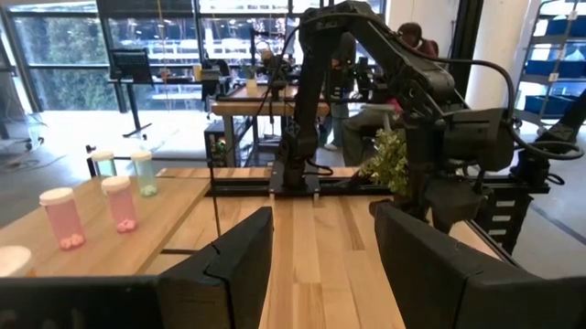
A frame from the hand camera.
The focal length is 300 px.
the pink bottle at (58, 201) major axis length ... 0.065 m
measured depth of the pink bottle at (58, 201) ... 0.285 m
